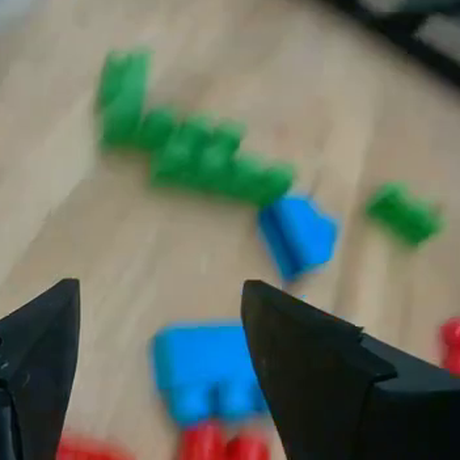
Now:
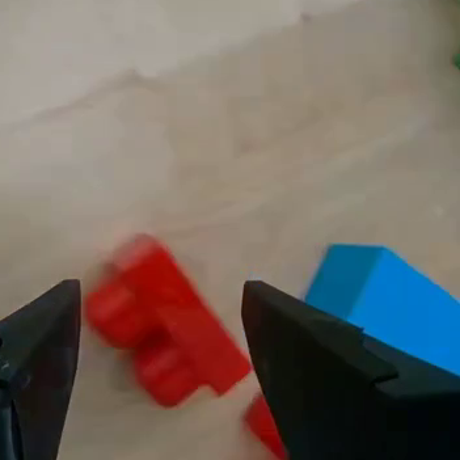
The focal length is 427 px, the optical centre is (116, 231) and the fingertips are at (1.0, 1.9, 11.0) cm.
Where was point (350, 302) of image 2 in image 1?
[181, 373]
